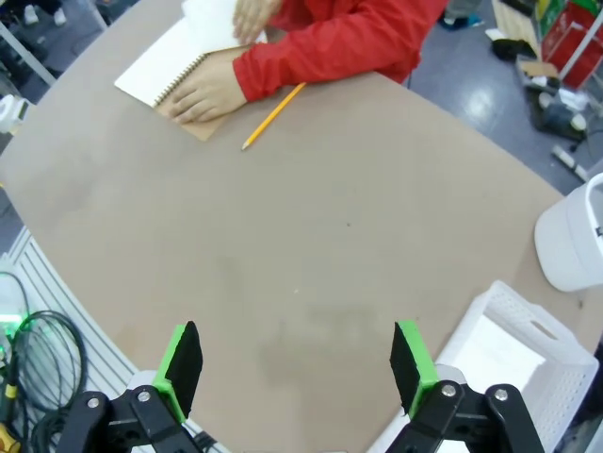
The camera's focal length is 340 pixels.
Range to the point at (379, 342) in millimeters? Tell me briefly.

Looks like 411 millimeters.

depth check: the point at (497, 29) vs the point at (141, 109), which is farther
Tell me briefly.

The point at (497, 29) lies farther out.

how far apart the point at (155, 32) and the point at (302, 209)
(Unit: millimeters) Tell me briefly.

It comes to 535 millimeters.

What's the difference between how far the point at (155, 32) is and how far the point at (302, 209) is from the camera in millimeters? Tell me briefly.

Roughly 139 millimeters farther from the camera.

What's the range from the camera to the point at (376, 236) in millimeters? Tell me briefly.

449 millimeters or so.

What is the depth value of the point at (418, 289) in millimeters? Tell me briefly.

426 millimeters from the camera.

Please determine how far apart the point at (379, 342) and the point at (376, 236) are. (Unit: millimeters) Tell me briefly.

Best guess: 139 millimeters.

